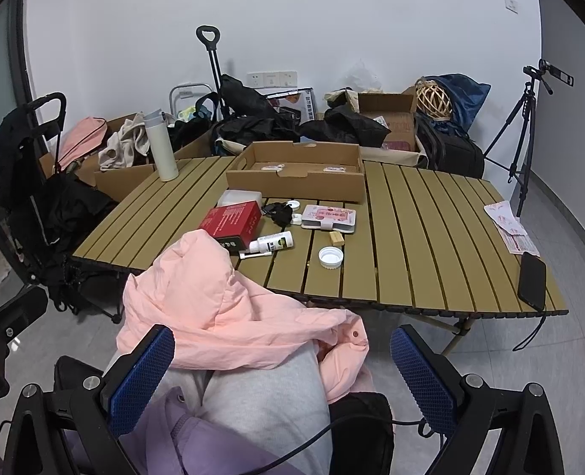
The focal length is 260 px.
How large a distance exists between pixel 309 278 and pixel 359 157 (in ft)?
1.228

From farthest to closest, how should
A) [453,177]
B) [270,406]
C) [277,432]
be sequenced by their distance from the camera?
[453,177] > [270,406] > [277,432]

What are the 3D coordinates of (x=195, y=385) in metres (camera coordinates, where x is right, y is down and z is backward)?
(-0.133, 0.204, -0.301)

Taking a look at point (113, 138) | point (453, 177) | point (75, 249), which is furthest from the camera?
point (113, 138)

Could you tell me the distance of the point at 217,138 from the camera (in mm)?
943

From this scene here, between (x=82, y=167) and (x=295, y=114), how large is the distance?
1.173m

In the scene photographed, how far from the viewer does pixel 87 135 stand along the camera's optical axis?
1112 millimetres

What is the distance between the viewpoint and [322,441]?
0.229 m

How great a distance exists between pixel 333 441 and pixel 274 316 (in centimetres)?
18.6

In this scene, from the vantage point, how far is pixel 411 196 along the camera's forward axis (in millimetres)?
600

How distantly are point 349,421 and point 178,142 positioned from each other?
41.87 inches

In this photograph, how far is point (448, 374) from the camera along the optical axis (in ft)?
0.217

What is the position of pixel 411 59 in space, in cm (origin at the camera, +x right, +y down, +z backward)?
(55.6, -83.4, -91.2)

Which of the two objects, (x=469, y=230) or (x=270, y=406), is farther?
(x=469, y=230)

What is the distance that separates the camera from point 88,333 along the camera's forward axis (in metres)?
0.823

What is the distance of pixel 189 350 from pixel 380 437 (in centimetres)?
25.0

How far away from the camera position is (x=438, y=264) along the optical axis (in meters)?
0.425

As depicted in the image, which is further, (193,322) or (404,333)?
(193,322)

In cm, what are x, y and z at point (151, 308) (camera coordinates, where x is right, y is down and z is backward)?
(-19.2, 9.6, -30.9)

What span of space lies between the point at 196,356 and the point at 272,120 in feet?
2.770

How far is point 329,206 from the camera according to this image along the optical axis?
570 millimetres

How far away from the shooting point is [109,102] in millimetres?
1254
